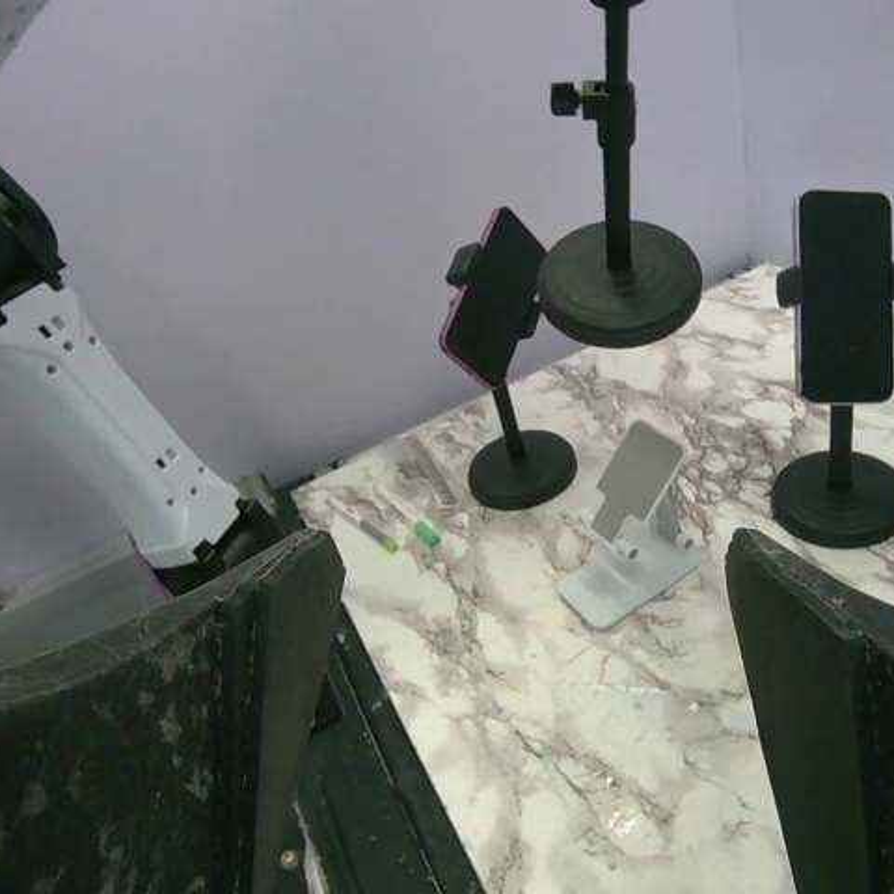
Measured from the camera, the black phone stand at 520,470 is 0.73 meters away.
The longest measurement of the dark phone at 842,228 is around 0.14 meters.
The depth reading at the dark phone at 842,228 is 0.49 meters.
